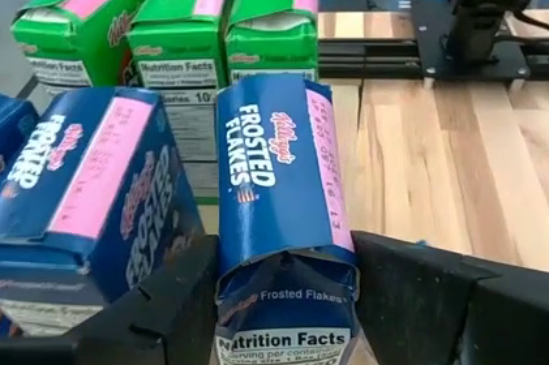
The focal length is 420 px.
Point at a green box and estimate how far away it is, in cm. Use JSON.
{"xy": [271, 28], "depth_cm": 17.3}
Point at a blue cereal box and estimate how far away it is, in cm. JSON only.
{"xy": [286, 330], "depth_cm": 9.8}
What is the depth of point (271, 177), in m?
0.10
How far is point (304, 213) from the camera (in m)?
0.10
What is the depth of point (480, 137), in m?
0.49
